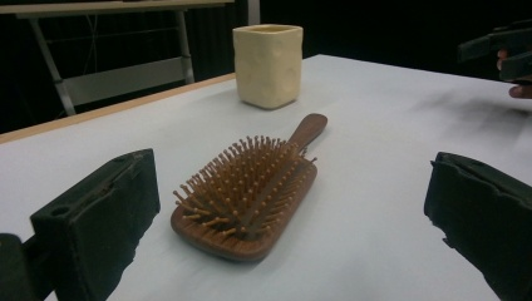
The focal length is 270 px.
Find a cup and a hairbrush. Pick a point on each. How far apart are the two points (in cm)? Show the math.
Cup: at (266, 43), depth ≈ 36.0 cm
Hairbrush: at (241, 198), depth ≈ 19.4 cm
Difference across the image ≈ 17.7 cm
Depth difference = 36.0 - 19.4 = 16.6 cm
Straight-line distance = √(difference across the image² + depth difference²) = √(17.7² + 16.6²) = 24.3 cm
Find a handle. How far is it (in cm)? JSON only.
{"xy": [311, 127], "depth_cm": 32.6}
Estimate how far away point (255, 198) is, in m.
0.196
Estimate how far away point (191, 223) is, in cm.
19.1
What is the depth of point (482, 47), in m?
0.367
